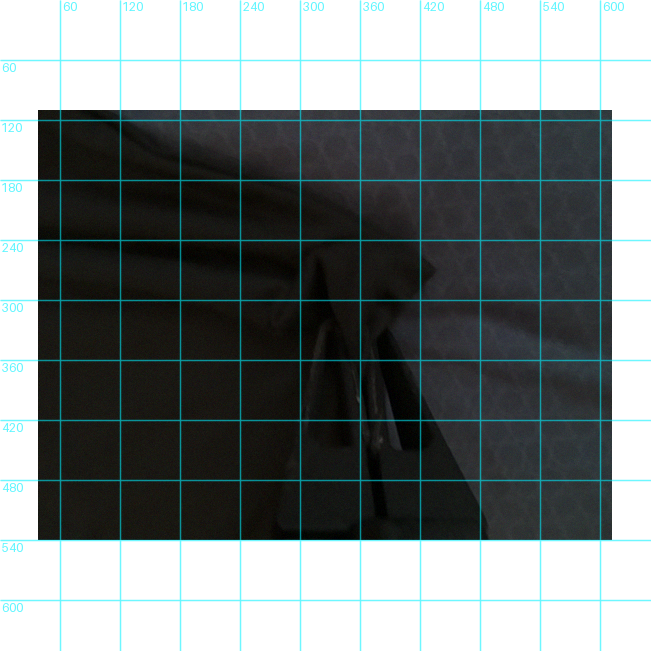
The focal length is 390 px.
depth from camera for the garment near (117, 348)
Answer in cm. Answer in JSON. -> {"estimate_cm": 13}
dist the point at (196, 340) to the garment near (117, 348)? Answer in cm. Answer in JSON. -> {"estimate_cm": 3}
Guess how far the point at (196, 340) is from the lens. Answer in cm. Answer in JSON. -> {"estimate_cm": 13}
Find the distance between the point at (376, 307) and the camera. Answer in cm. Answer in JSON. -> {"estimate_cm": 11}
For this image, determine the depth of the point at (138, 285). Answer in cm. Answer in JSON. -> {"estimate_cm": 12}
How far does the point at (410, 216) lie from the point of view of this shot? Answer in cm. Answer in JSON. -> {"estimate_cm": 11}
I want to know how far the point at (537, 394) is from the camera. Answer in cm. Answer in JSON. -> {"estimate_cm": 11}
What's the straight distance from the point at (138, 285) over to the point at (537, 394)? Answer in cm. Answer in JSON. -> {"estimate_cm": 13}
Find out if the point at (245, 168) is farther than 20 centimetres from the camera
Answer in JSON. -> {"estimate": false}
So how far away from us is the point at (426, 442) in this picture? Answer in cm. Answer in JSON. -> {"estimate_cm": 8}
